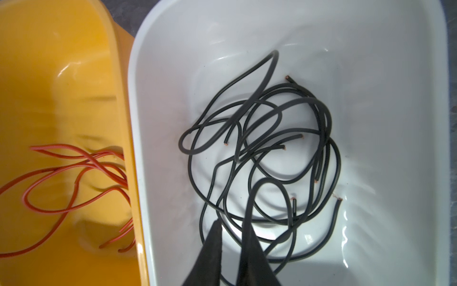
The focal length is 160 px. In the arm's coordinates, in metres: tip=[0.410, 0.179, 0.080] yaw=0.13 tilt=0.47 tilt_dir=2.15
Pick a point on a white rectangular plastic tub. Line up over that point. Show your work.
White rectangular plastic tub: at (362, 51)
Going straight down, the gripper lands at: (243, 189)
Offset right in the image ≈ 0.083 m
Offset up in the image ≈ 0.102 m
Image right, in the arm's axes = (cos(yaw), sin(yaw)) = (cos(0.13), sin(0.13)) = (0.992, 0.130)
Image up, in the arm's axes = (-sin(yaw), cos(yaw)) = (-0.130, 0.992)
Move = offset right · image right + offset up · image up = 0.083 · (0.992, 0.130) + 0.102 · (-0.130, 0.992) = (0.069, 0.112) m
Goal = tip + move = (0.410, 0.179) + (0.069, 0.112) = (0.479, 0.291) m
Length of the move = √(0.069² + 0.112²) = 0.132 m
Already lined up (within 0.02 m)? 0.132 ≥ 0.02, so no
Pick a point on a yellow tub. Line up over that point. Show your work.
Yellow tub: at (65, 47)
Going straight down, the gripper lands at: (243, 189)
Offset right in the image ≈ -0.175 m
Offset up in the image ≈ 0.132 m
Image right, in the arm's axes = (cos(yaw), sin(yaw)) = (cos(0.13), sin(0.13)) = (0.992, 0.130)
Image up, in the arm's axes = (-sin(yaw), cos(yaw)) = (-0.130, 0.992)
Move = offset right · image right + offset up · image up = -0.175 · (0.992, 0.130) + 0.132 · (-0.130, 0.992) = (-0.191, 0.108) m
Goal = tip + move = (0.410, 0.179) + (-0.191, 0.108) = (0.219, 0.287) m
Length of the move = √((-0.191)² + 0.108²) = 0.219 m
Already lined up (within 0.02 m)? 0.219 ≥ 0.02, so no
